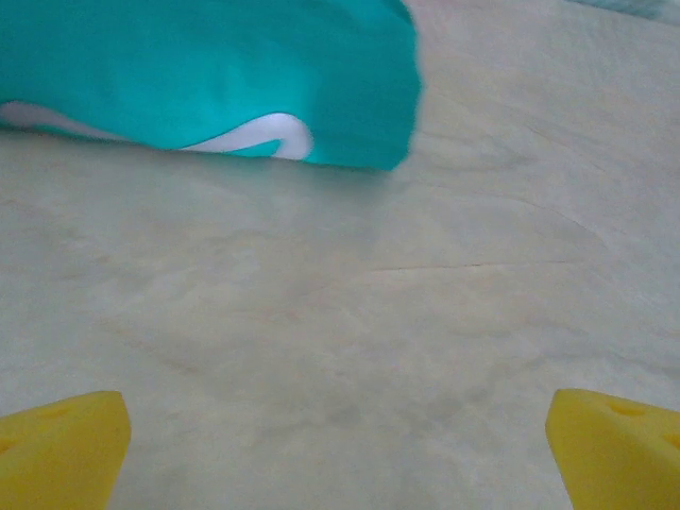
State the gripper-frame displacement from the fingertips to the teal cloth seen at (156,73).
7.0cm left, then 6.5cm up, then 11.1cm forward
